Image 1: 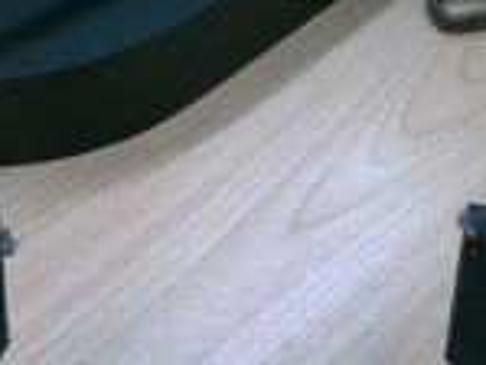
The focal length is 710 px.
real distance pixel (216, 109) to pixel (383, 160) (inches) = 2
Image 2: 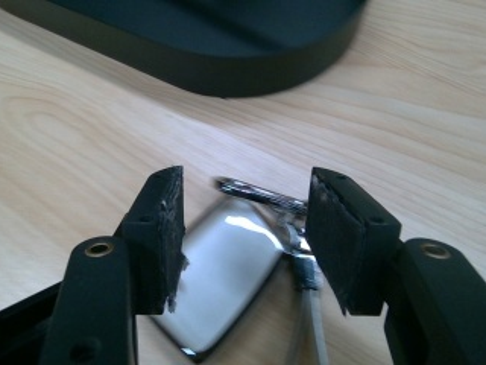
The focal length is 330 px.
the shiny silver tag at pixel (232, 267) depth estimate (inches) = 5
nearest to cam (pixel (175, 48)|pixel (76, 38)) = pixel (175, 48)
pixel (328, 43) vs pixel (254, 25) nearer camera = pixel (328, 43)
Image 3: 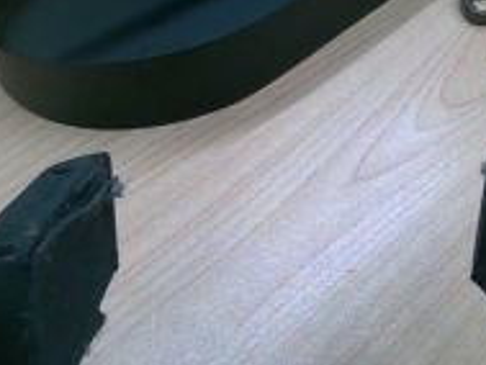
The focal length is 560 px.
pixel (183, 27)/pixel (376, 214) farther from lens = pixel (183, 27)
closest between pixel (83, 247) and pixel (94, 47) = pixel (83, 247)
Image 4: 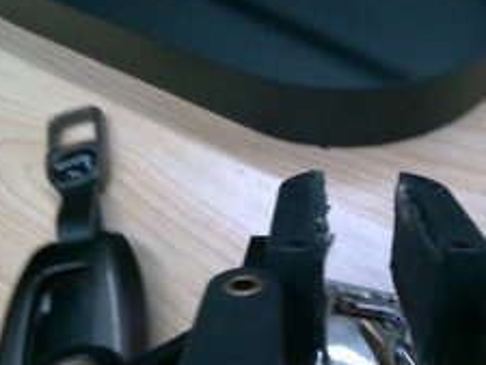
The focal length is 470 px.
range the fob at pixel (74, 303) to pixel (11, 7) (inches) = 6
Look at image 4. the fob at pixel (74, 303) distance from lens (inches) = 5
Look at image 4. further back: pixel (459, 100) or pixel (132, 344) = pixel (459, 100)
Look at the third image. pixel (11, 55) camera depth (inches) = 8
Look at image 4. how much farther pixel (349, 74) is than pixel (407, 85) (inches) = 2
